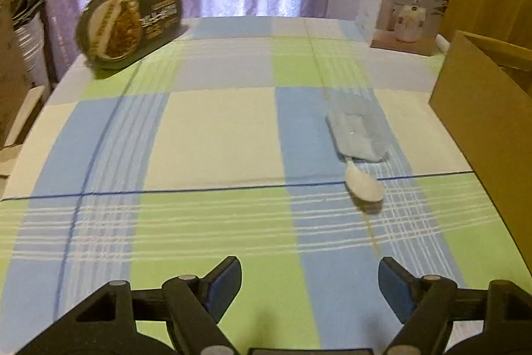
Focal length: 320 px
Which side should I shove the dark oval meal tray at pixel (x=132, y=24) from, left or right, so it slides out of the frame across the more distant side edge?
Answer:
left
Would tapping the white product box at pixel (x=407, y=14) from the left move it closer to the middle of the image?
Answer:
no
